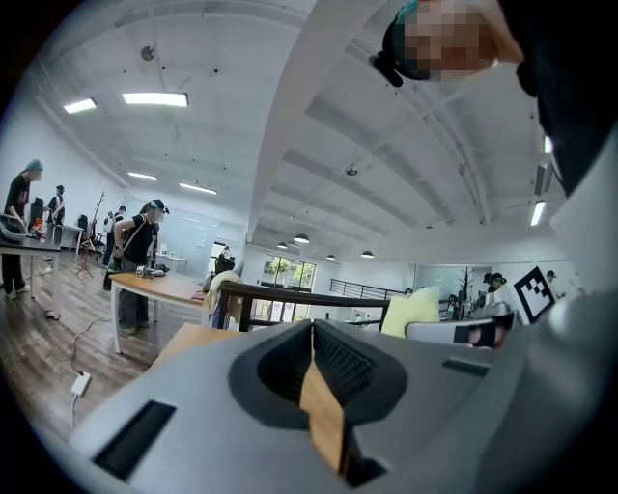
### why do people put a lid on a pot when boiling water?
the lid traps heat and steam, so the water boils faster.

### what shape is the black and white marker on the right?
it's a square, tilted so it looks a bit like a diamond.

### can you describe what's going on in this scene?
it's a wide fisheye view of a bright white room with a wood-look floor, where several people in dark clothes and caps are standing around tables. a grey gripper fills the bottom of the view, and someone with a blurred face is leaning in at the top right. there are long ceiling lights and some windows at the back.

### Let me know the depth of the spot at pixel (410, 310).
approx. 0.16 m

